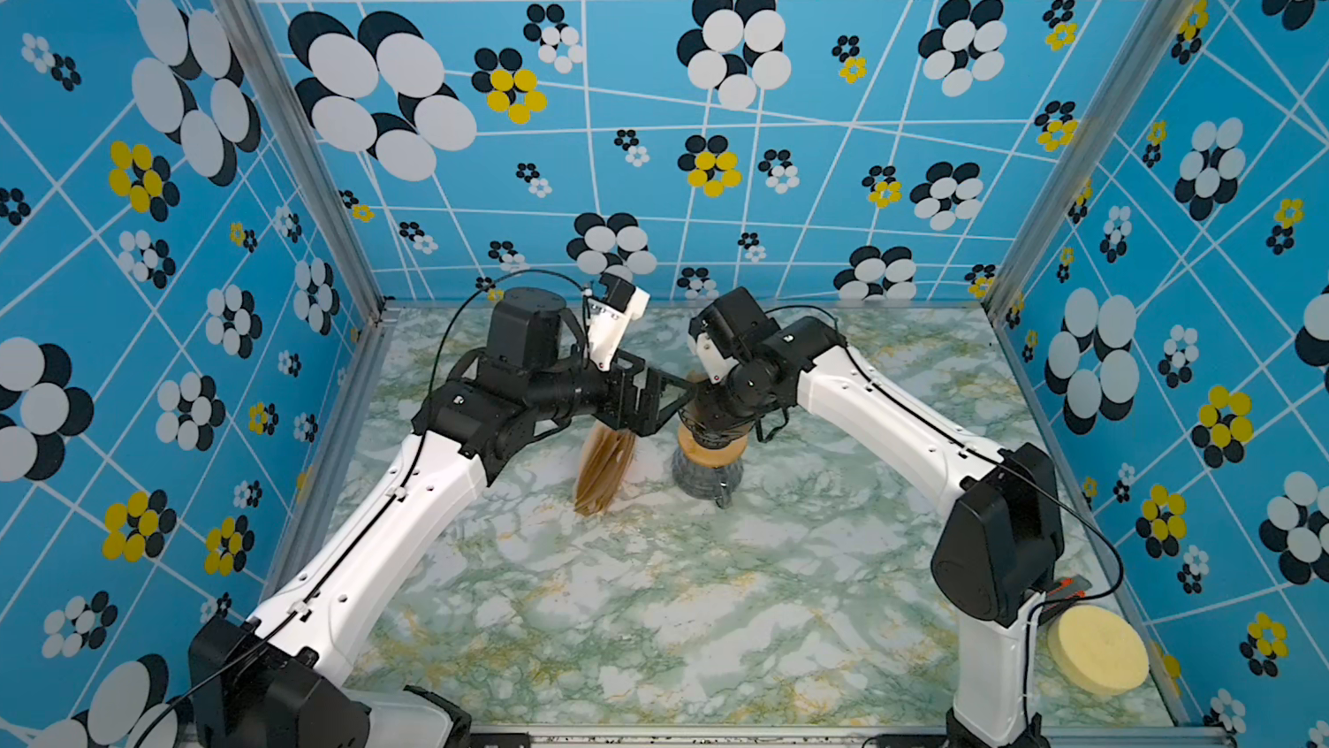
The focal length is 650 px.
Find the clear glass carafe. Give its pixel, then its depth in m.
(719, 484), 0.901 m
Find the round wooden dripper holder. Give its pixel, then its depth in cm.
(712, 458), 90.4 cm
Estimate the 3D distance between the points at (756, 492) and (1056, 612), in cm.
41.3
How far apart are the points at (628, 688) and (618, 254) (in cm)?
71.4
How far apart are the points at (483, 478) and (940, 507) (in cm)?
37.5
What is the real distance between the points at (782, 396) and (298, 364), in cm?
78.0
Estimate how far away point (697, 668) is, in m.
0.828
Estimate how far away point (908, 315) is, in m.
1.211
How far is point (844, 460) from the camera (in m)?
1.018
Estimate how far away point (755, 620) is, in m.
0.862
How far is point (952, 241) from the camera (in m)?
1.160
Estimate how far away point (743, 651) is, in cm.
84.1
